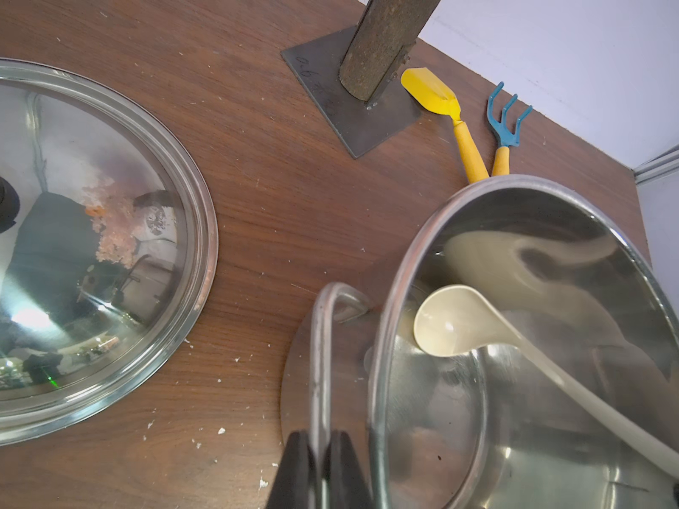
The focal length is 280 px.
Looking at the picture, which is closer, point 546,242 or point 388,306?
point 388,306

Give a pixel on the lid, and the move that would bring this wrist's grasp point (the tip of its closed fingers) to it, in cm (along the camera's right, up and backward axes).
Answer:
[192, 246], offset (-12.6, 6.1, -15.6)

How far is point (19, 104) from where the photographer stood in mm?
215

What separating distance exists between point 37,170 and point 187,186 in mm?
108

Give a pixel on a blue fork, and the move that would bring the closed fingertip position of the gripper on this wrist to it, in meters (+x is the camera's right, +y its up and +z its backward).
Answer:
(501, 127), offset (0.283, 0.259, -0.432)

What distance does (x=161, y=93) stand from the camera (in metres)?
0.285

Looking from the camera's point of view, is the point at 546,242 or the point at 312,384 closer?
the point at 312,384

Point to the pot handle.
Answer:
(324,335)

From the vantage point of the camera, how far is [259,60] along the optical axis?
0.357 meters

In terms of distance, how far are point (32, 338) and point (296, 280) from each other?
0.677 feet

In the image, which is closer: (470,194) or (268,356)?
(470,194)

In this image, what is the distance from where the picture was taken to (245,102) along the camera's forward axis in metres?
0.330

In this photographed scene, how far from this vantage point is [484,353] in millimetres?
313

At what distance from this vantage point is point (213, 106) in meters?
0.308

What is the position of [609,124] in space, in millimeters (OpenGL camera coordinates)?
(552, 249, -647)

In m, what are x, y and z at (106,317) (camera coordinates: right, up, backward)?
(-0.181, -0.045, -0.204)

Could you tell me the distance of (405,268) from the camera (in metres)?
0.123

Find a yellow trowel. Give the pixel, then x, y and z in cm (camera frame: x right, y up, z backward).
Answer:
(434, 94), at (13.4, 21.3, -43.1)

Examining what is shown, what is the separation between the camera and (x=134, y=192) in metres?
0.240

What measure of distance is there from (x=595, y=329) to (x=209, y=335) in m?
0.318

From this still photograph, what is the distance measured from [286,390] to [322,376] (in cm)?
18.4
